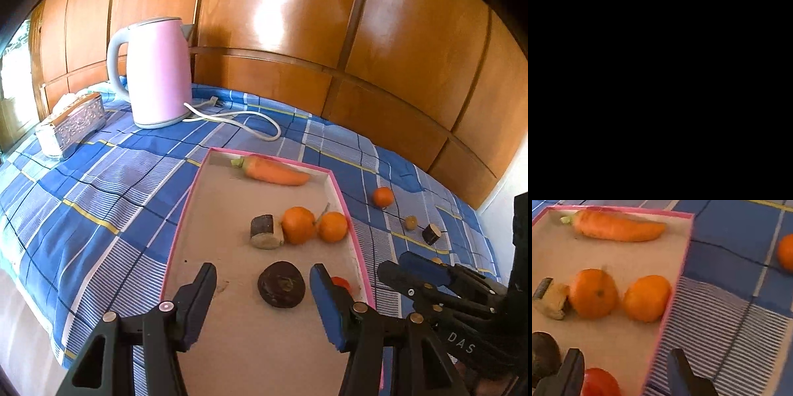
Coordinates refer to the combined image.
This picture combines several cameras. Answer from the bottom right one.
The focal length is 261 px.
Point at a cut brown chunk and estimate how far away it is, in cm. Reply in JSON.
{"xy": [551, 300], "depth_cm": 21.5}
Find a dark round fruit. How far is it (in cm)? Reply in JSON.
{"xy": [535, 360], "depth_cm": 17.9}
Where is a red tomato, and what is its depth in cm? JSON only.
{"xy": [600, 389], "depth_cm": 15.9}
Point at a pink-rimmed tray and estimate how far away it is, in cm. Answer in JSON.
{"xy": [675, 287], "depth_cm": 19.5}
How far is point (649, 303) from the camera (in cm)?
19.4
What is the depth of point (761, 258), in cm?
23.8
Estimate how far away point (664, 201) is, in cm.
32.7
